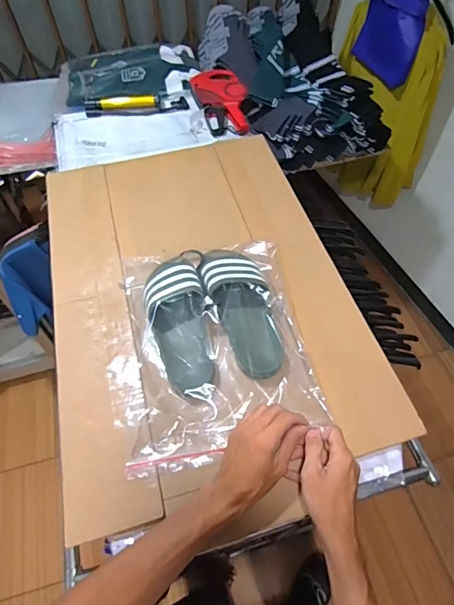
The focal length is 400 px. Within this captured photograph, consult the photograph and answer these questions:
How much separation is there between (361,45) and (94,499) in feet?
5.359

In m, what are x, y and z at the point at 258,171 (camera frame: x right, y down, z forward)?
(0.070, -0.286, 0.871)

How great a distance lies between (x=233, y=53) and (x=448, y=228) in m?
1.095

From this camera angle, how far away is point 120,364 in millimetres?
640

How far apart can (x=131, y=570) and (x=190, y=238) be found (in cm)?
54.6

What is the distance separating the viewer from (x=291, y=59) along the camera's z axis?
3.735ft

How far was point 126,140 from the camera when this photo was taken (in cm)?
97.8

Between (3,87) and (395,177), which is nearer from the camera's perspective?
(3,87)

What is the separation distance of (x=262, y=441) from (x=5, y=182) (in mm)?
1226

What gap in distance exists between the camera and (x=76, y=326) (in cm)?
68.0

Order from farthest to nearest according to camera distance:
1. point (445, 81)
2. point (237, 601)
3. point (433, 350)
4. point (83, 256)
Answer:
point (433, 350) → point (445, 81) → point (237, 601) → point (83, 256)

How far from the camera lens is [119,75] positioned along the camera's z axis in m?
1.125

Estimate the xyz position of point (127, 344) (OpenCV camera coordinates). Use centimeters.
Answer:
(-16.3, 6.9, 66.2)

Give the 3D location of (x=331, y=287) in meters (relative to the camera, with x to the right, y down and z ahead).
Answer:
(0.188, -0.027, 0.709)

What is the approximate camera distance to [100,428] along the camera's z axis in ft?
1.932

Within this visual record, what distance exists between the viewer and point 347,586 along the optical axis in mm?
416

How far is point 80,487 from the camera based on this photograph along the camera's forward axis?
0.541 meters

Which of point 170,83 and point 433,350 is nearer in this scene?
point 170,83

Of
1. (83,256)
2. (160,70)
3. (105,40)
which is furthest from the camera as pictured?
(105,40)

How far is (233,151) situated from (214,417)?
2.023 ft

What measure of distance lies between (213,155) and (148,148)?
0.550ft

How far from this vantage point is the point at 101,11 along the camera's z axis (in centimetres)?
180.4
